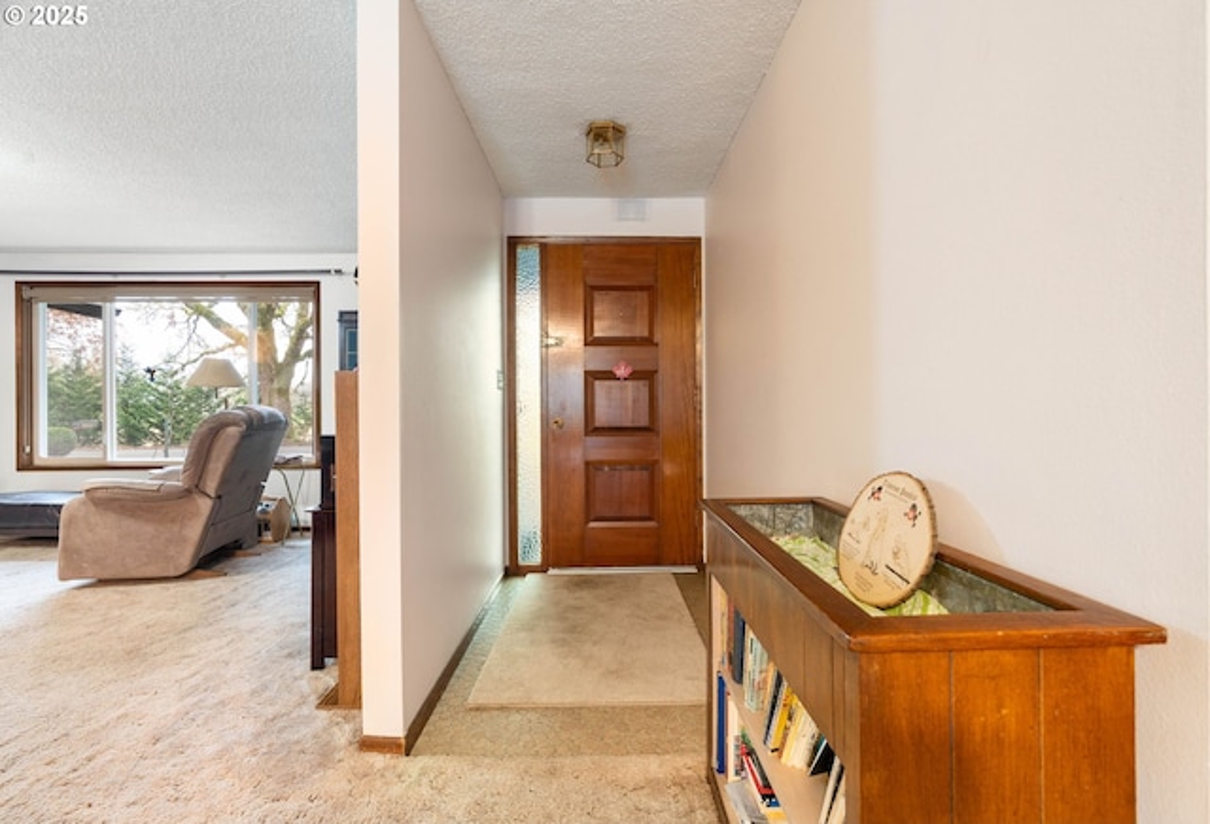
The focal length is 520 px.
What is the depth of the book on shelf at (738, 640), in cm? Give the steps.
Endpoints: (737, 610), (736, 682)
Physical size ≈ 16.3 cm
Apparent size = √((737 - 736)² + (682 - 610)²) = 72 px
Distance = focal length · physical size / apparent size = 520 · 16.3 / 72 = 117.7 cm
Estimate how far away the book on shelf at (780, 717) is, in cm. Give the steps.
Endpoints: (786, 682), (773, 751)
Physical size ≈ 12.9 cm
Apparent size = √((786 - 773)² + (751 - 682)²) = 70 px
Distance = focal length · physical size / apparent size = 520 · 12.9 / 70 = 95.8 cm
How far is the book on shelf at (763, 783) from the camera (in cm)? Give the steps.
Endpoints: (739, 735), (781, 823)
Physical size ≈ 20.2 cm
Apparent size = √((781 - 739)² + (823 - 735)²) = 98 px
Distance = focal length · physical size / apparent size = 520 · 20.2 / 98 = 107.2 cm
